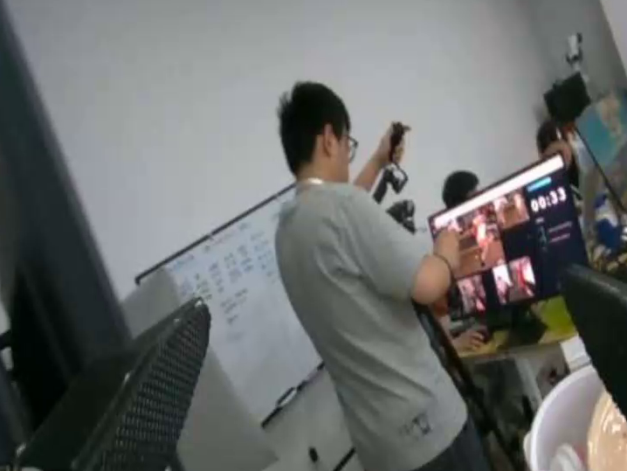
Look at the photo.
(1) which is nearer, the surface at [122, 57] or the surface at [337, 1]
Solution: The surface at [122, 57].
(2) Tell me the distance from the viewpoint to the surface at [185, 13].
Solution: 2.86m.
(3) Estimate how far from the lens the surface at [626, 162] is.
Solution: 1.58m.
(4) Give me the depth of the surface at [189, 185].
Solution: 2.60m.
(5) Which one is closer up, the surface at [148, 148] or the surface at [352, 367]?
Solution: The surface at [352, 367].
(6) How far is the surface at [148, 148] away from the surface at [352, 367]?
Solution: 1.89m.
